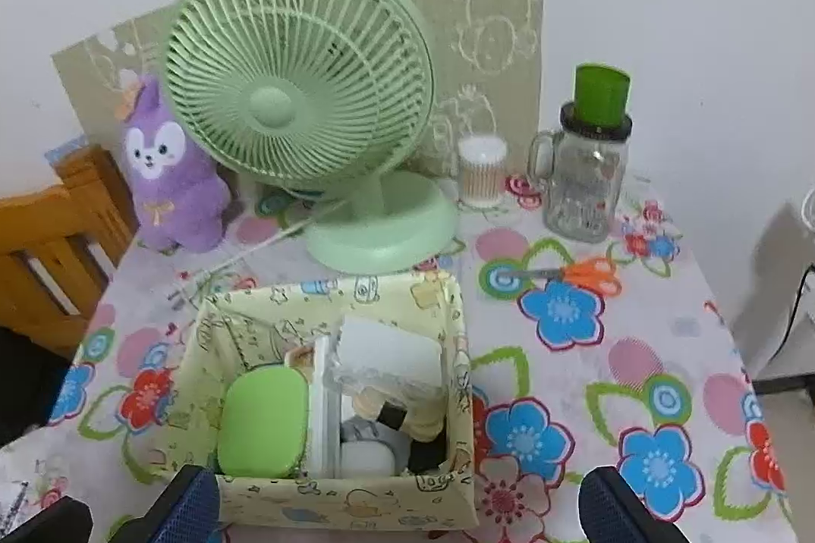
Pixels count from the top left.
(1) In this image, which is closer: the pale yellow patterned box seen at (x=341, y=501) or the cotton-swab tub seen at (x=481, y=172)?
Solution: The pale yellow patterned box is the nearer one.
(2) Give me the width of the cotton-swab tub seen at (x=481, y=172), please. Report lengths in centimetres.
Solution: It's about 5.5 cm across.
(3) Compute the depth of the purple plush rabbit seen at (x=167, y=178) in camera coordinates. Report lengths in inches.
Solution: The depth is 18.0 in.
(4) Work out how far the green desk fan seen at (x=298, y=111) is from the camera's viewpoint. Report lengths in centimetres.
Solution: Roughly 28.8 cm from the viewpoint.
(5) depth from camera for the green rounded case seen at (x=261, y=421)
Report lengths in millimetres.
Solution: The green rounded case seen at (x=261, y=421) sits about 327 mm away.
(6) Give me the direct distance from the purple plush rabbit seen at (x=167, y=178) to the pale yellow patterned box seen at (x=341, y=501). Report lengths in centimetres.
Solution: 41.3 cm or so.
